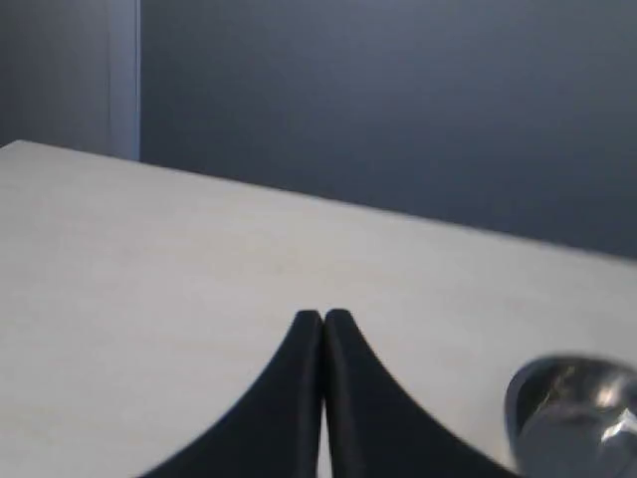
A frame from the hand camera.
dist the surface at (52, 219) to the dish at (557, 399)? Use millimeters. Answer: 525 millimeters
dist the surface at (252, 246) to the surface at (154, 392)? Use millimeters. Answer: 238 millimeters
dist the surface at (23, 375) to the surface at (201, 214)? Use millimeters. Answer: 304 millimeters
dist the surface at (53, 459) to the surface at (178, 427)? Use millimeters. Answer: 75 millimeters
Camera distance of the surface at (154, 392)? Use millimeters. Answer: 356 millimeters
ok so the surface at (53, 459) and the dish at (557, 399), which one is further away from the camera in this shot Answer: The dish at (557, 399)
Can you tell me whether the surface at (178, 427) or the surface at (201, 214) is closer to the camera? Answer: The surface at (178, 427)
